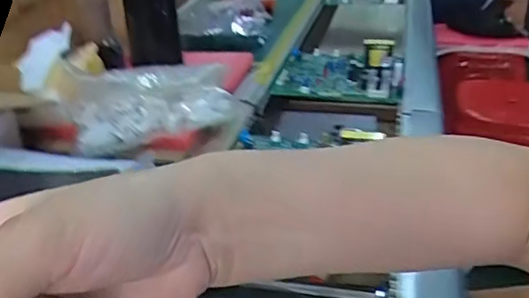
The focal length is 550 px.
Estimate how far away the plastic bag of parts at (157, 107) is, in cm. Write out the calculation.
Edges: (60, 102), (236, 108)
True size ~ 20.0 cm
Size in pixels = sqrt((236 - 60)**2 + (108 - 102)**2) = 176 px
Depth = focal length * true size / size in pixels = 550 * 20.0 / 176 = 62.5 cm
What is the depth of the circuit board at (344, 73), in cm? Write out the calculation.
Edges: (280, 71), (401, 81)
True size ~ 18.6 cm
Size in pixels = sqrt((401 - 280)**2 + (81 - 71)**2) = 121 px
Depth = focal length * true size / size in pixels = 550 * 18.6 / 121 = 84.5 cm
